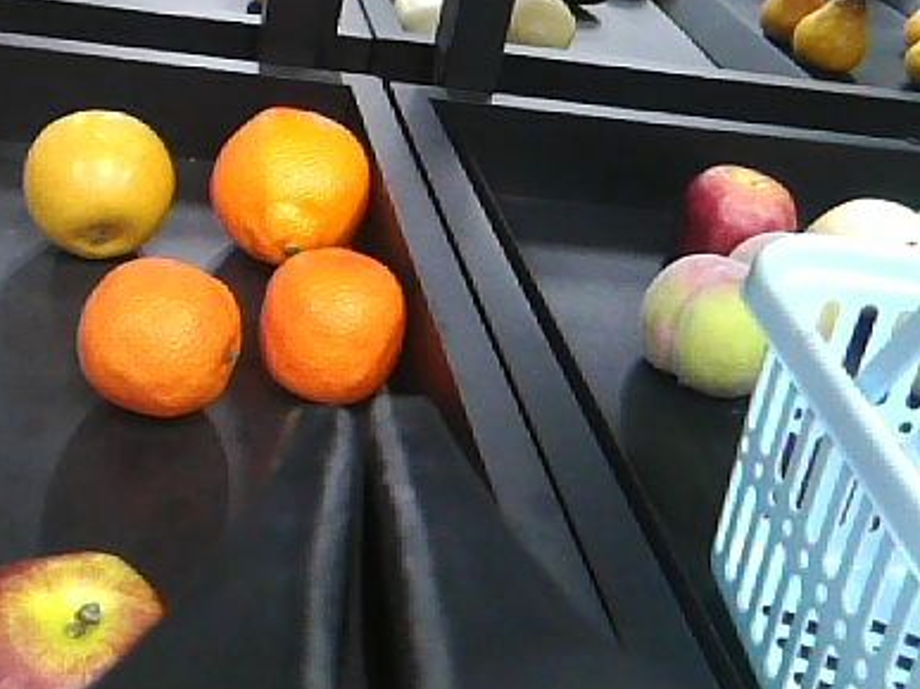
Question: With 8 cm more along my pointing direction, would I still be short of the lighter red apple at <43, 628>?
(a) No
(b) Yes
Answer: b

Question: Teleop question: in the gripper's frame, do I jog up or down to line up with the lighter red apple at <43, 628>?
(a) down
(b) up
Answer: a

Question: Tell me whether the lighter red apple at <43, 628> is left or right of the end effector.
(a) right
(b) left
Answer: b

